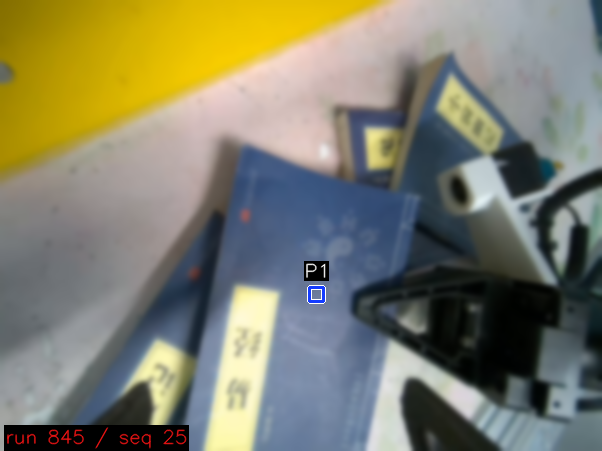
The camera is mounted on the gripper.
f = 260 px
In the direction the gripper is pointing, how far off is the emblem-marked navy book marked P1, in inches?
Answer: ~3 inches
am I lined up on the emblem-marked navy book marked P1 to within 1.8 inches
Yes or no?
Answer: yes
